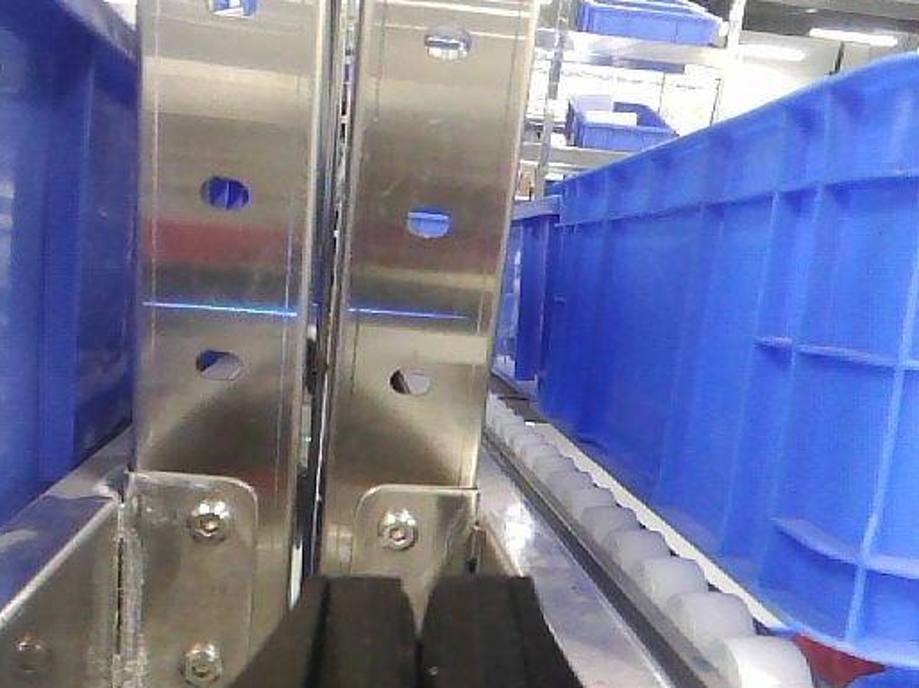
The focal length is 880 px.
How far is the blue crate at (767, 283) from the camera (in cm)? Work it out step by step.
Actual size: about 16.7 cm
Opposite edges: (767, 106), (767, 604)
Size in the image = 604 - 106 = 498 px
Distance = focal length * actual size / size in the image = 880 * 16.7 / 498 = 29.5 cm
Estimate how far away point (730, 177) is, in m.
0.332
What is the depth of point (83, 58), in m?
0.298
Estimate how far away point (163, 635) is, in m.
0.277
